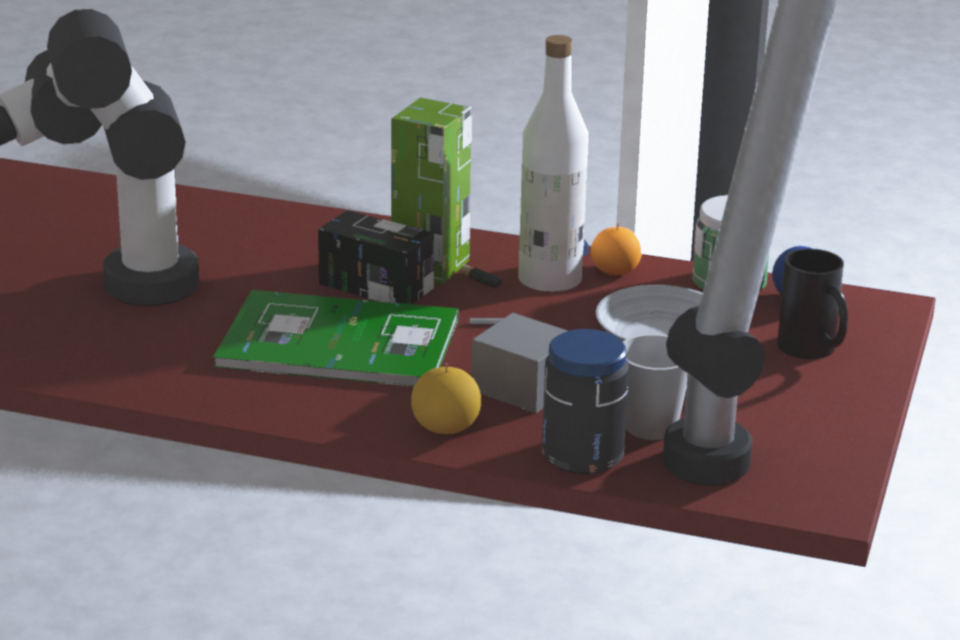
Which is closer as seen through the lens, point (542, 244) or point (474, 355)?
point (474, 355)

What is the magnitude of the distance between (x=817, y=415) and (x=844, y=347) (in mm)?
163

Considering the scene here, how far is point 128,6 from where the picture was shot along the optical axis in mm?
6127

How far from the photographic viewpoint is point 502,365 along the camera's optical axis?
7.495 feet

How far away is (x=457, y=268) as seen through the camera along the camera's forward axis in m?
2.58

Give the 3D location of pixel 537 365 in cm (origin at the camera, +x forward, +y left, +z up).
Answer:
(225.6, -6.0, -4.8)

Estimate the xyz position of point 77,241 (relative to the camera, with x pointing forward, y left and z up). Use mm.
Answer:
(2637, 495, 96)

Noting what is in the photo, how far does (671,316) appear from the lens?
8.110 ft

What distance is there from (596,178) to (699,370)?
3.03 m

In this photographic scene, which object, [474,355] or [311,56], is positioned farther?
[311,56]

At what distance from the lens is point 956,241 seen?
4.83m

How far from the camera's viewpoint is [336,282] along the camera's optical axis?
8.296 feet

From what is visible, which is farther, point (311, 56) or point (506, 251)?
point (311, 56)

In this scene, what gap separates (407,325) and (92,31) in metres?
0.48

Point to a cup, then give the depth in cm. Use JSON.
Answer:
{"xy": [652, 387], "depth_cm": 220.1}

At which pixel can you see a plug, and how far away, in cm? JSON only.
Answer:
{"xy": [481, 276], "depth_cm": 254.9}

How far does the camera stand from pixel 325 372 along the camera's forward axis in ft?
7.69

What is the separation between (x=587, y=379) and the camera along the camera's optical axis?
2123mm

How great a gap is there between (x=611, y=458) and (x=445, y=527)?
1610 mm
